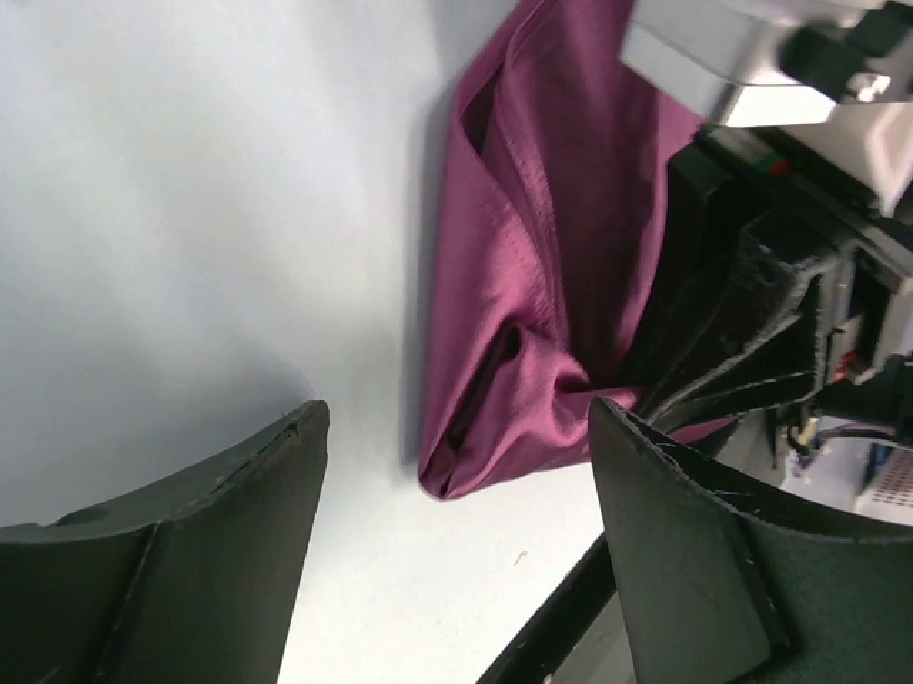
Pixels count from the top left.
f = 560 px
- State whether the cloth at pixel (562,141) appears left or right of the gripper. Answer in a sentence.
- In this image, the cloth sits on the gripper's right.
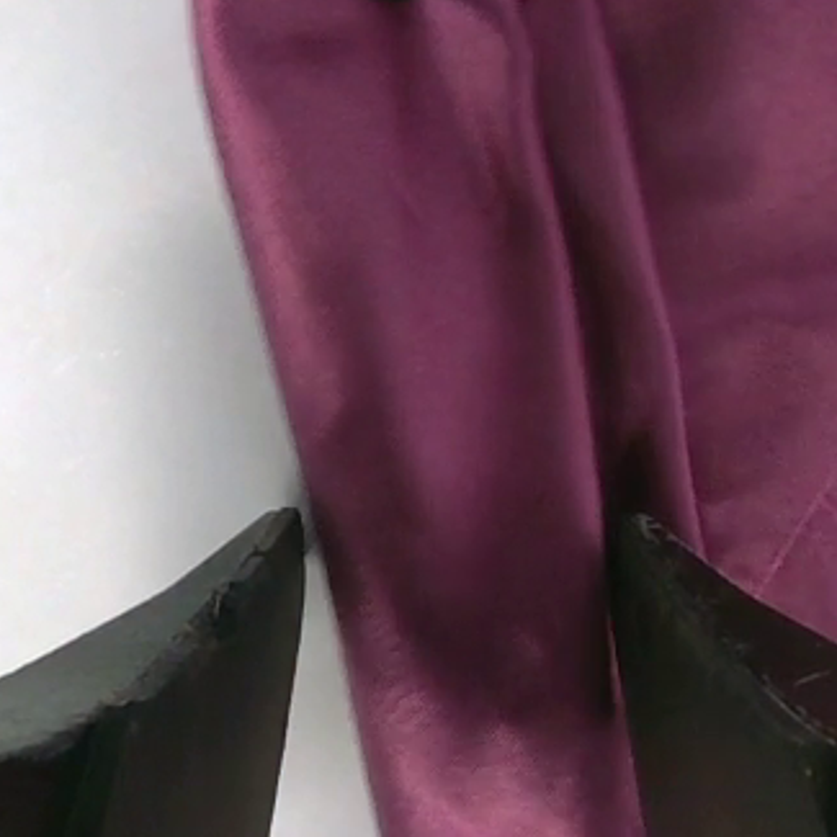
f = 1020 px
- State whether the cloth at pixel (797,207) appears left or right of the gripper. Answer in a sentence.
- In this image, the cloth sits on the gripper's right.
